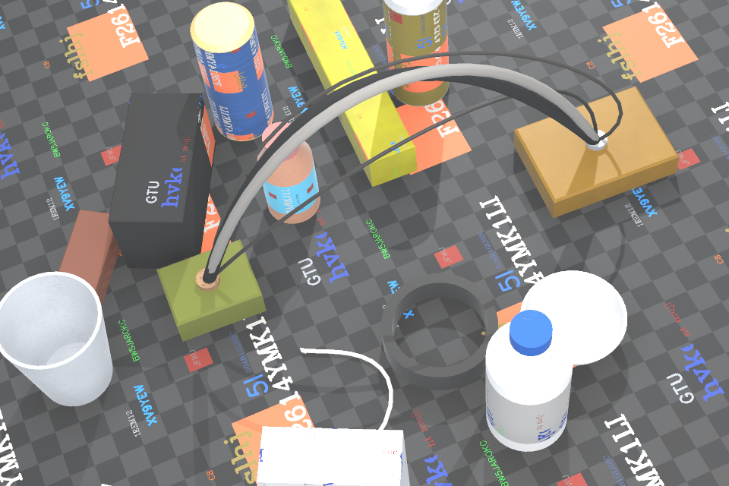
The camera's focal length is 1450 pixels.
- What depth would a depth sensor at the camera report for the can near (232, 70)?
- 1.199 m
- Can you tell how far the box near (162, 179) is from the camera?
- 1.183 m
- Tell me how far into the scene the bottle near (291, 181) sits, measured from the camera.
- 1.187 m
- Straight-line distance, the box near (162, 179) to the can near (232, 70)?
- 0.108 m
